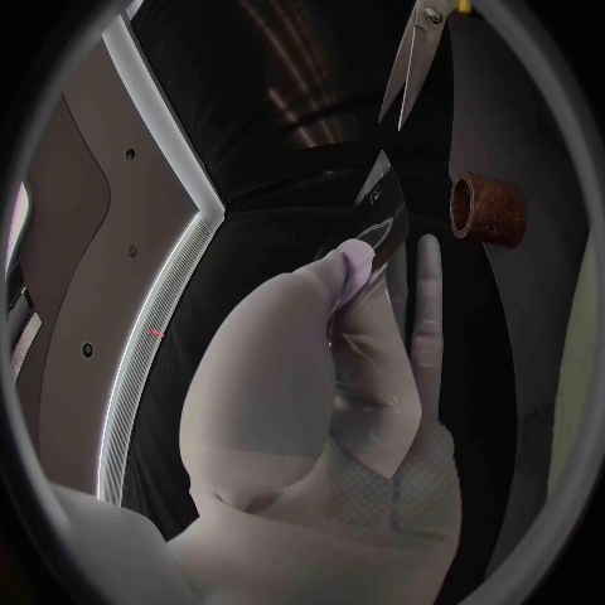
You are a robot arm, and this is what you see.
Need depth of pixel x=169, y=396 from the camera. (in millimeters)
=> 687 mm.
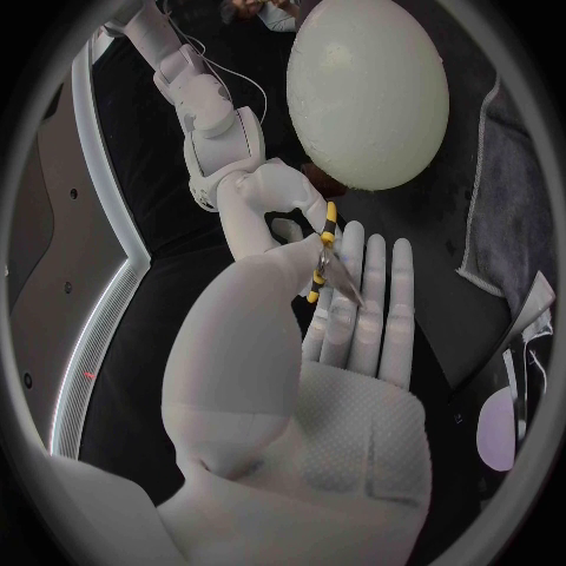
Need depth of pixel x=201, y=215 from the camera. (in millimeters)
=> 1075 mm.
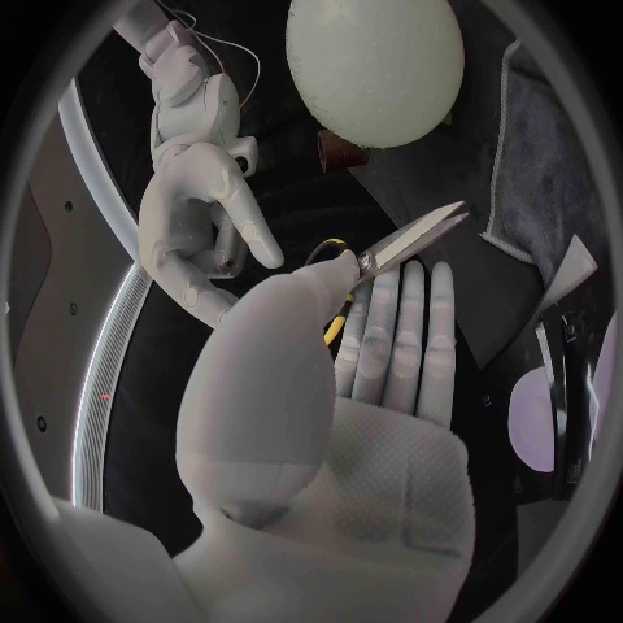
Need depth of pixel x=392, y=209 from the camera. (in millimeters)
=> 289 mm.
